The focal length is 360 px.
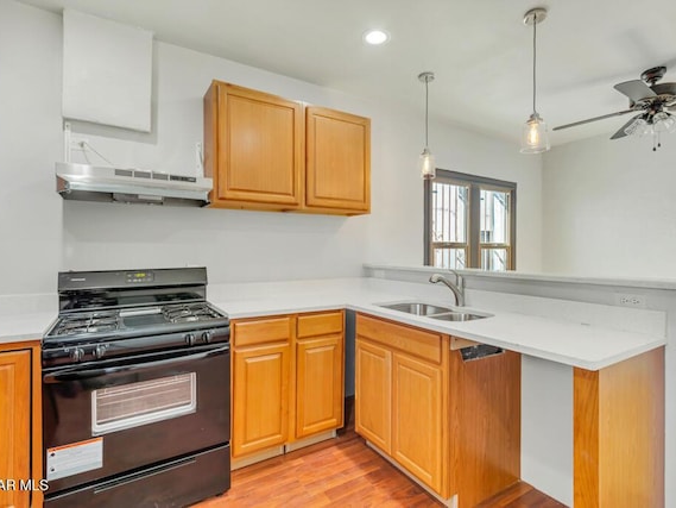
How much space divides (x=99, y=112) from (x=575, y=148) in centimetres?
511

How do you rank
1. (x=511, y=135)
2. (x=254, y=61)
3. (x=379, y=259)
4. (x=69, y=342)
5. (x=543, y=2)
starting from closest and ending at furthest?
1. (x=69, y=342)
2. (x=543, y=2)
3. (x=254, y=61)
4. (x=379, y=259)
5. (x=511, y=135)

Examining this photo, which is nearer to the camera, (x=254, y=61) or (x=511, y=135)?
(x=254, y=61)

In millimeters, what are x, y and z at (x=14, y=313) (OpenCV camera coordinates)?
(-1766, 325, 2013)

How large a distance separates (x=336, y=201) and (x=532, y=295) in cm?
146

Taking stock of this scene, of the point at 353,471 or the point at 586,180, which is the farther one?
the point at 586,180

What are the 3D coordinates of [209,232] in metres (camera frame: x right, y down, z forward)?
(-0.91, -0.15, 2.59)

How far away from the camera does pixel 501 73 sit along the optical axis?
281 centimetres

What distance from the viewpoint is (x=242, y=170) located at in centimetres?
237

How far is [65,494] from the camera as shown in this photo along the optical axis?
1.61 meters

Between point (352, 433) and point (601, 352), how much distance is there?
178cm

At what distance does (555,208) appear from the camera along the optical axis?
16.0 feet

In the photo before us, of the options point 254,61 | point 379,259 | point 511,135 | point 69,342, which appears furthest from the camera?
point 511,135

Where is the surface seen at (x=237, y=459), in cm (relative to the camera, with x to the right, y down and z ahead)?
(-59, 121, 214)

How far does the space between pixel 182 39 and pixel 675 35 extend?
3.20 meters

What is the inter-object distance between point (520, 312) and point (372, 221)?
163 centimetres

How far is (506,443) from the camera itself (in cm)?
194

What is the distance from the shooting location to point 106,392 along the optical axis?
1670 mm

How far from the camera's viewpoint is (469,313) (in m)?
2.21

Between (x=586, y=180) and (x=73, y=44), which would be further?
(x=586, y=180)

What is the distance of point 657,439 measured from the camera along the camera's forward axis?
5.06ft

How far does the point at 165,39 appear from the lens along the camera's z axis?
2403 mm

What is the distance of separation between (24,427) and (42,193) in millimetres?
1271
